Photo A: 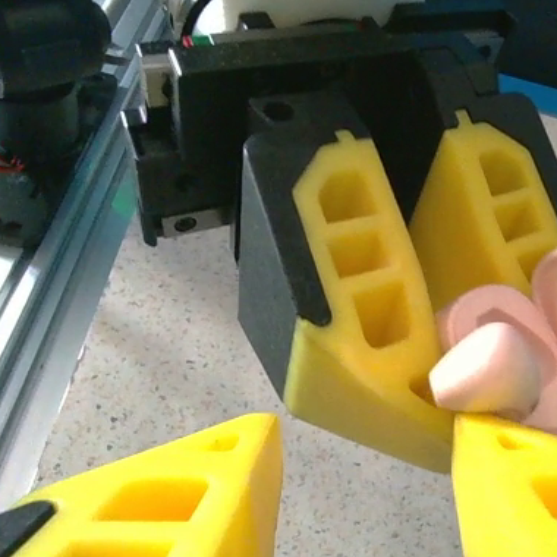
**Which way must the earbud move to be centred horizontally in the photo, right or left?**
left

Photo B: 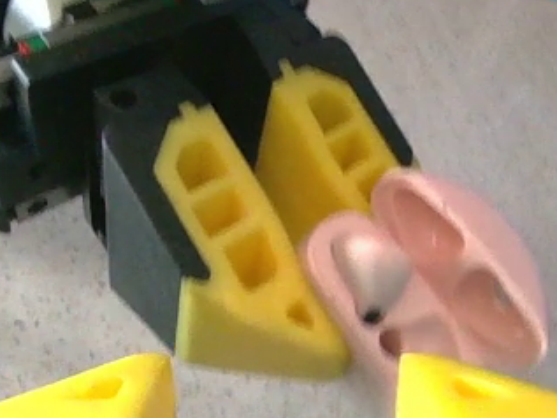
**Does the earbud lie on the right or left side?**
right

